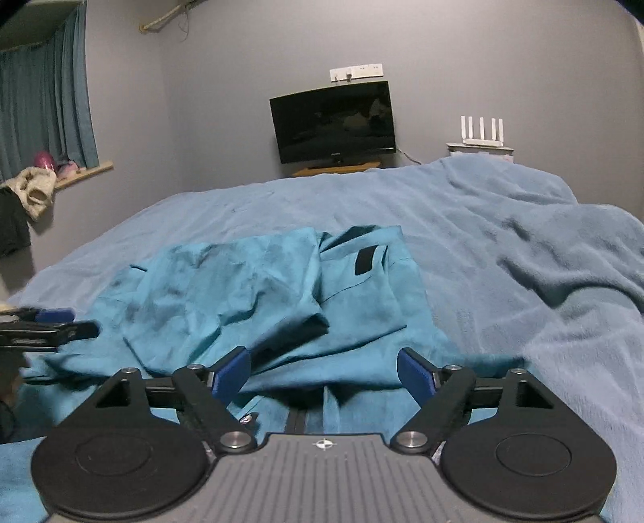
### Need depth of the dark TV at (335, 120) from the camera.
Depth: 5.5 feet.

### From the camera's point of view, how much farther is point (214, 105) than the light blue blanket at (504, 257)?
The gap is 5.1 feet.

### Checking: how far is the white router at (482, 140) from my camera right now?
Somewhere near 5.2 feet.

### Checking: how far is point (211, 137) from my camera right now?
I'd estimate 6.9 feet.

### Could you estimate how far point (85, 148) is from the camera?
4.9 feet or so.

